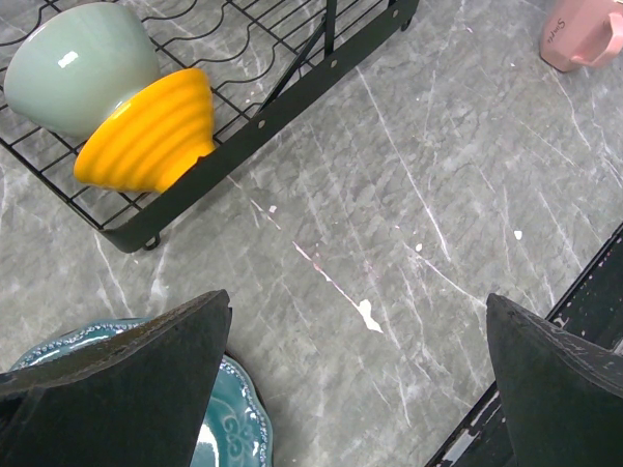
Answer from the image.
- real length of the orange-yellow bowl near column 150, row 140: 10.9 centimeters.
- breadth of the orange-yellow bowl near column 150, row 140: 6.2 centimeters.
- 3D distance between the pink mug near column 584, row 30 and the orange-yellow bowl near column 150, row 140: 43.8 centimeters.
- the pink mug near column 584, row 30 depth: 46.8 centimeters.
